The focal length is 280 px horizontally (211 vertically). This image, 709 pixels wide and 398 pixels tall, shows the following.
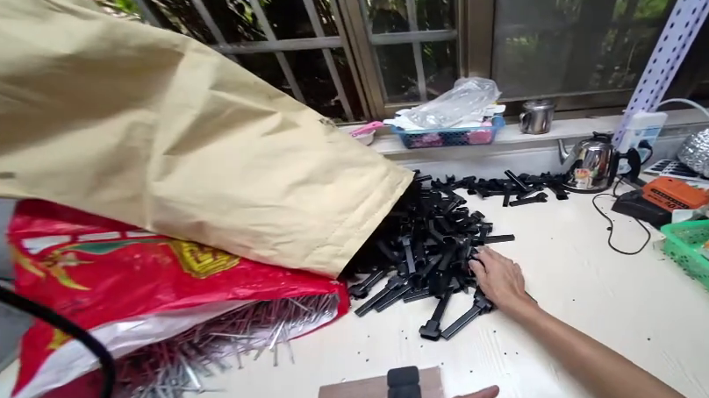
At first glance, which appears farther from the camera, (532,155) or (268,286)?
(532,155)

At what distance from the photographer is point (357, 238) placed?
0.464 meters

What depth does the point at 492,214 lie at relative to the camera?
59.9 centimetres

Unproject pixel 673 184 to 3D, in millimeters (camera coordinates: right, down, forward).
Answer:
(643, -52, 409)

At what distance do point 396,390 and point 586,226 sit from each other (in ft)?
1.796

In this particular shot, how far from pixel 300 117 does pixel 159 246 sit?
38.5 centimetres

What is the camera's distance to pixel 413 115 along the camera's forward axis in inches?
27.65

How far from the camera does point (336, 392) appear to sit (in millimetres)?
335

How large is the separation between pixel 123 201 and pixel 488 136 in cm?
74.8

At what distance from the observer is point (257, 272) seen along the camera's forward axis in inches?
20.43

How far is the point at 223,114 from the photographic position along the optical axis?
0.529 m

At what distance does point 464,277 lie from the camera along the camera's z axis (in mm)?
431

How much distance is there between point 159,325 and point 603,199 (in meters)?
0.885

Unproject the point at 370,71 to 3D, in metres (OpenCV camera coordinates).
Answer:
(0.054, -0.433, 0.801)

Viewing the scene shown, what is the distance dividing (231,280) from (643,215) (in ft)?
2.709

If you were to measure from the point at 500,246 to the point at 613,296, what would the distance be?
22.6 centimetres

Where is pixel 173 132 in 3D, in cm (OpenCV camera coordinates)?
(-24.9, -12.3, 53.8)

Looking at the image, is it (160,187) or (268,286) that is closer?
(268,286)

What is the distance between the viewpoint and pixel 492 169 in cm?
74.2

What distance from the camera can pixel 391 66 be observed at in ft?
2.696

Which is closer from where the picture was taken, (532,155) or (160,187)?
(160,187)
